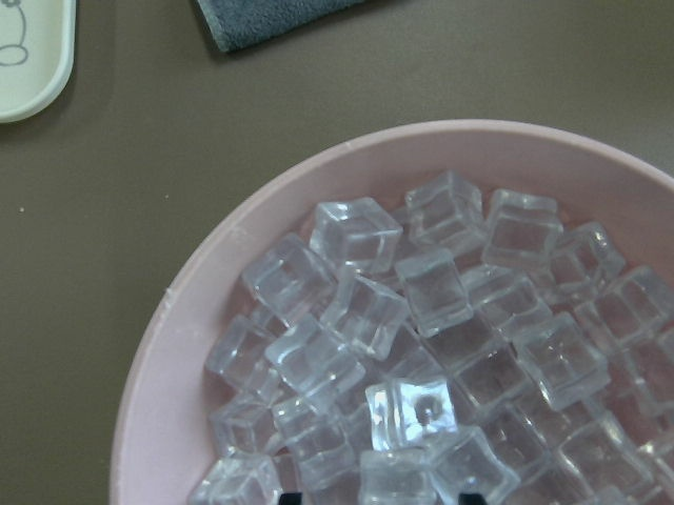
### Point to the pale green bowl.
The camera can't see the pale green bowl from here.

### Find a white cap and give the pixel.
The camera can't see the white cap from here.

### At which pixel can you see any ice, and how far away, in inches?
[421, 347], 6.9 in

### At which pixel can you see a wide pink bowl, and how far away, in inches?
[205, 279], 5.8 in

